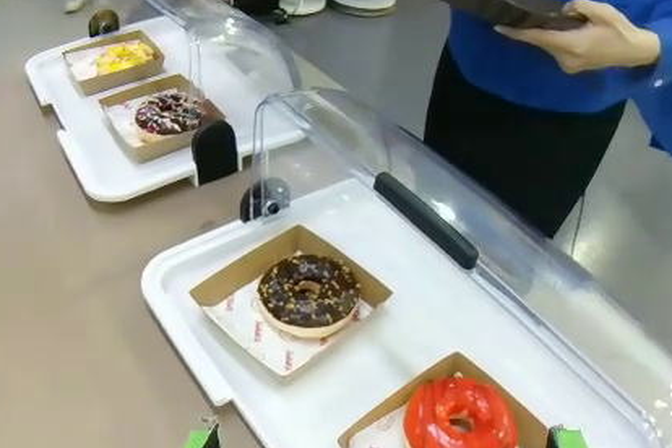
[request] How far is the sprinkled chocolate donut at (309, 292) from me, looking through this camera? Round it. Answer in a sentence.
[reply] The sprinkled chocolate donut at (309, 292) has a depth from the camera of 54 cm.
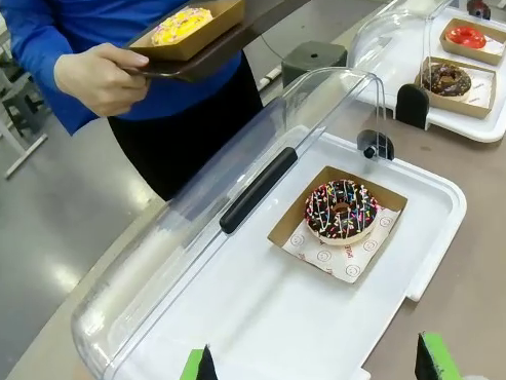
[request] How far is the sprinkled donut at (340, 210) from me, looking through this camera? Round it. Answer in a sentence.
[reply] The sprinkled donut at (340, 210) has a depth from the camera of 48 cm.
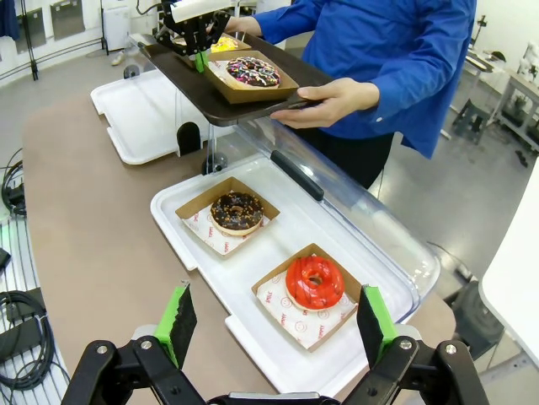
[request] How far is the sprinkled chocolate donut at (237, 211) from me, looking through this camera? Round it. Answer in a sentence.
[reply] The sprinkled chocolate donut at (237, 211) has a depth from the camera of 54 cm.
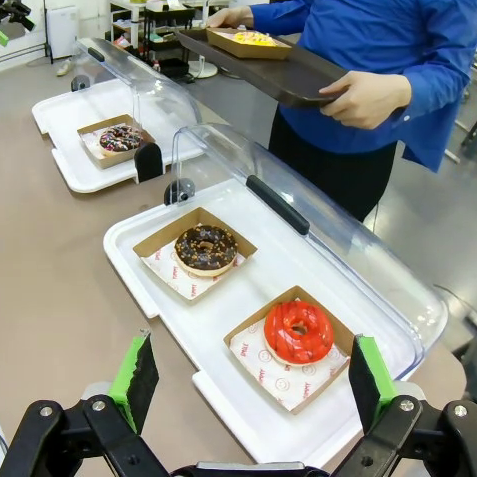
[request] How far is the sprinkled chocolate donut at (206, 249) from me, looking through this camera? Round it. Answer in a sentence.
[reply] The sprinkled chocolate donut at (206, 249) has a depth from the camera of 54 cm.
